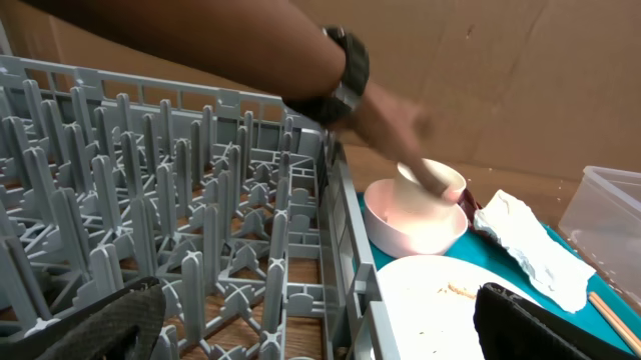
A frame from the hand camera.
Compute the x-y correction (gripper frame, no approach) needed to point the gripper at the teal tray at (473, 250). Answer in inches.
right: 7.3 and down: 7.0
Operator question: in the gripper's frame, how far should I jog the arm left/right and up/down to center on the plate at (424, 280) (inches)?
right: 4.1 and down: 6.3
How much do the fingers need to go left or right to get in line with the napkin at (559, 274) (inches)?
right: 10.3
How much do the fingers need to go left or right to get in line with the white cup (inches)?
right: 4.0
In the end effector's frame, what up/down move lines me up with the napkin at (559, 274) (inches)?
down: 6.9
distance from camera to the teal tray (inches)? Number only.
15.6
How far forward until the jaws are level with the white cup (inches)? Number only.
8.8
